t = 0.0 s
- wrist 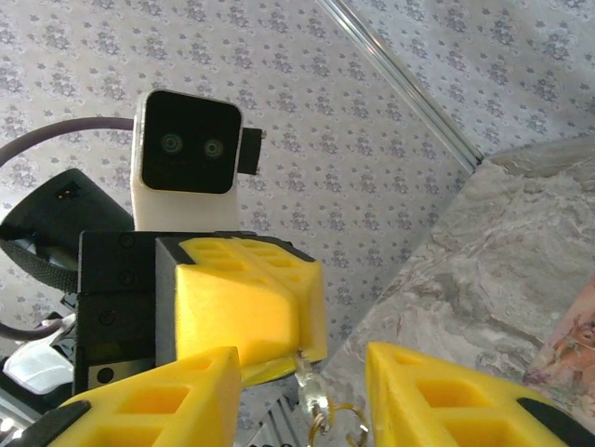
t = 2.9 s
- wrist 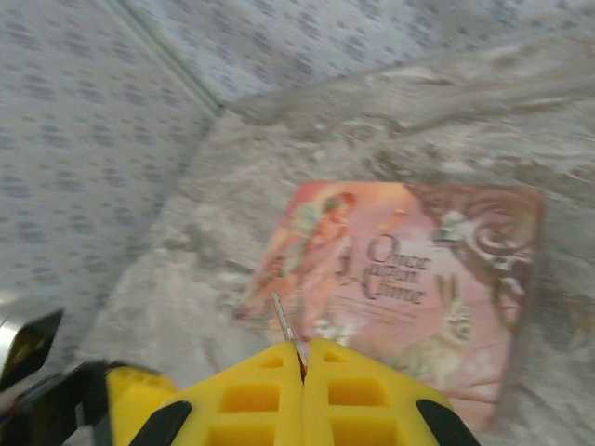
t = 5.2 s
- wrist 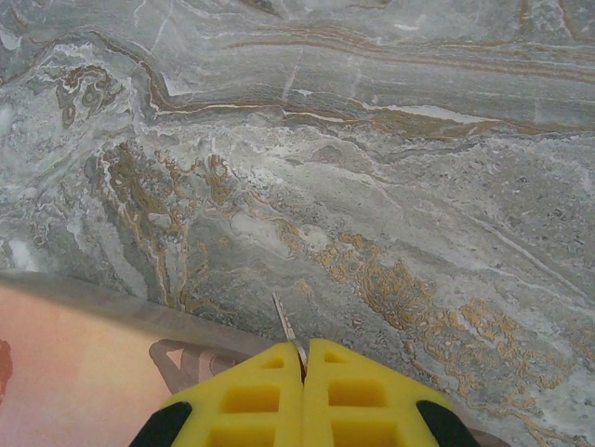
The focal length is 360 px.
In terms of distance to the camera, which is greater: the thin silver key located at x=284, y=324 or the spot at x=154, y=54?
The more distant is the spot at x=154, y=54.

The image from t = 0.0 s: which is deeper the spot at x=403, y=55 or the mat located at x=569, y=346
The spot at x=403, y=55 is more distant.

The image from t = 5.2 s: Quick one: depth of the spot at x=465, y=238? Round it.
Around 18 cm.

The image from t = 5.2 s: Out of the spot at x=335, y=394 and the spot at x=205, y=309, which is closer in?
The spot at x=335, y=394, it seems.

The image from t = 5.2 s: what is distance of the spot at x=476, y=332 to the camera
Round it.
Maybe 17 cm.

